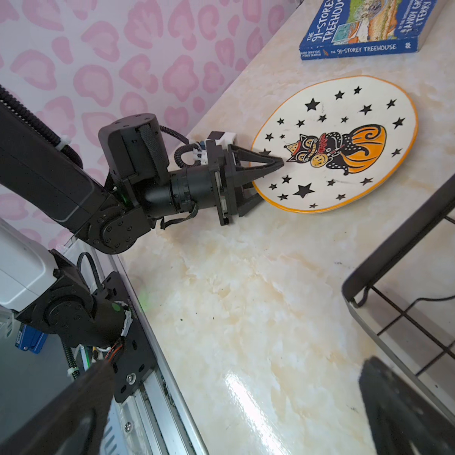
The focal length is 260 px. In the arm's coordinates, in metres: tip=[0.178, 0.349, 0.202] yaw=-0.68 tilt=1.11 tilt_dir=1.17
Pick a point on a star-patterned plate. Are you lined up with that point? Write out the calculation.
Star-patterned plate: at (340, 131)
Spot straight below the gripper: (333, 391)
Gap right in the picture ≈ 0.074 m
Gap up in the picture ≈ 0.292 m
Picture right, in the arm's axes = (cos(yaw), sin(yaw)) = (cos(-0.68), sin(-0.68)) = (0.778, -0.629)
Picture up, in the arm's axes = (-sin(yaw), cos(yaw)) = (0.629, 0.778)
Move = gap right · picture right + gap up · picture up = 0.074 · (0.778, -0.629) + 0.292 · (0.629, 0.778) = (0.241, 0.181) m
New position = tip + move = (0.178, 0.349) + (0.241, 0.181) = (0.419, 0.530) m
Distance to move = √(0.241² + 0.181²) = 0.301 m
Lined up (within 0.02 m)? 0.301 ≥ 0.02, so no
